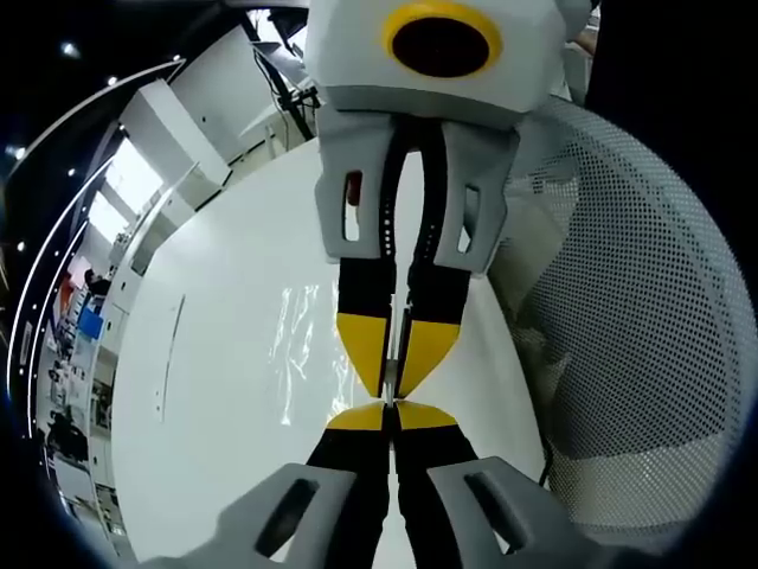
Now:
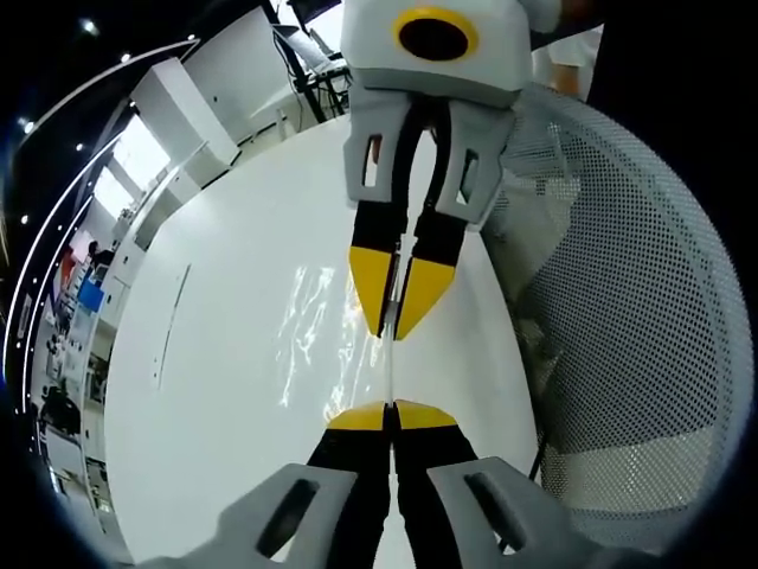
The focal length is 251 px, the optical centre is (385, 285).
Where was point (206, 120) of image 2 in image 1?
[196, 141]
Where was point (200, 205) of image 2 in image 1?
[194, 229]
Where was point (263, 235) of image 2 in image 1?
[255, 255]
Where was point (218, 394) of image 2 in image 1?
[219, 416]
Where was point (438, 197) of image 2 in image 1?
moved
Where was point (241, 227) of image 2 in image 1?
[233, 248]
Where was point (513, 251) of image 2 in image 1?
[504, 255]
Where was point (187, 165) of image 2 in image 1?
[180, 187]
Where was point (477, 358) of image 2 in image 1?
[474, 368]
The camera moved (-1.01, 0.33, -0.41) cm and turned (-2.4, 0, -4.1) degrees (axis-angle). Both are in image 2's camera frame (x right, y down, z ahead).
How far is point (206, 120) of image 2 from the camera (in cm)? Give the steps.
In image 1: (196, 141)
Lens distortion: too large to triangulate
Estimated depth ≈ 259.1 cm
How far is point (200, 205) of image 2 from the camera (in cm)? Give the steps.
In image 1: (194, 229)
Lens distortion: too large to triangulate
Estimated depth ≈ 66.4 cm
